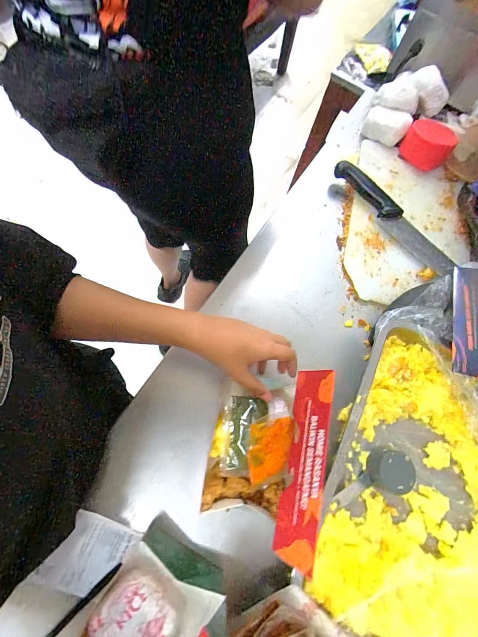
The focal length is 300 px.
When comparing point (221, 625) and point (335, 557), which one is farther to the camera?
point (335, 557)

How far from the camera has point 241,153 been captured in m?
0.621

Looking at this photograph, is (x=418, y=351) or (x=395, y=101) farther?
(x=395, y=101)

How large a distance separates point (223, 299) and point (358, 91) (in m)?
0.707

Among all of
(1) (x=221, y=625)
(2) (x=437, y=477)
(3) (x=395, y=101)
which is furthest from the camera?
(3) (x=395, y=101)

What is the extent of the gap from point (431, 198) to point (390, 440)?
18.41 inches

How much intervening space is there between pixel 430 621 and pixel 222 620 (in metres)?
0.242

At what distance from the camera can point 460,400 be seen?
1.428 ft

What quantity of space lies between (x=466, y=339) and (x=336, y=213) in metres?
0.302

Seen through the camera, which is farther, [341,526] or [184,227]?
[184,227]

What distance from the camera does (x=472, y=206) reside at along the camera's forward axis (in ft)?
1.741

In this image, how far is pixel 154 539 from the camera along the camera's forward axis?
37.1 cm

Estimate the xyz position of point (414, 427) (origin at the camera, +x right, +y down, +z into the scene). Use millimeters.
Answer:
(269, 167, 453)

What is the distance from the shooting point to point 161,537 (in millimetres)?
373

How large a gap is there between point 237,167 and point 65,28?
14.15 inches

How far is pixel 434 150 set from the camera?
603 mm

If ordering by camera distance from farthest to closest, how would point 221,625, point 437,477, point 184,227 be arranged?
point 184,227, point 437,477, point 221,625

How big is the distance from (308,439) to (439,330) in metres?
0.300

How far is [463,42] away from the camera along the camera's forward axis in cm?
62.9

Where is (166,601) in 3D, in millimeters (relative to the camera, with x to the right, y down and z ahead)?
(-82, 324, 338)

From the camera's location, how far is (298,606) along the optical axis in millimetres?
323

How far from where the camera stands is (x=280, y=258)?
20.02 inches

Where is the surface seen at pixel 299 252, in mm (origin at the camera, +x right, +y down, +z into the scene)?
(106, -116, 520)
